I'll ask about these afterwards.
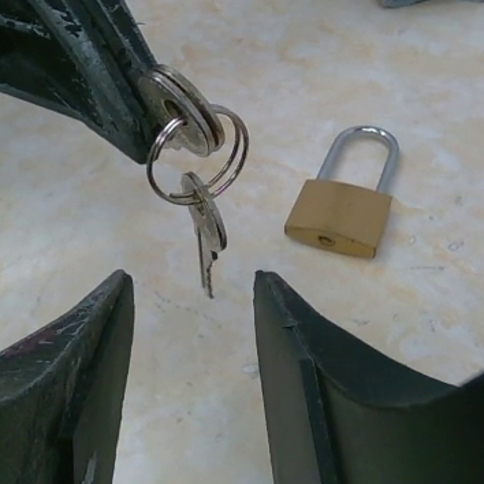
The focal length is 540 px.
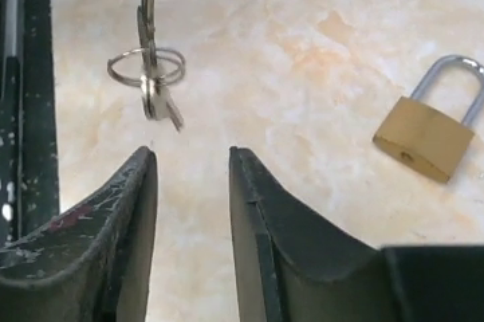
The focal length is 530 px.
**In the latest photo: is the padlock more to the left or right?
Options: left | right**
right

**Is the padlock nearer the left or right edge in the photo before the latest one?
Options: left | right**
right

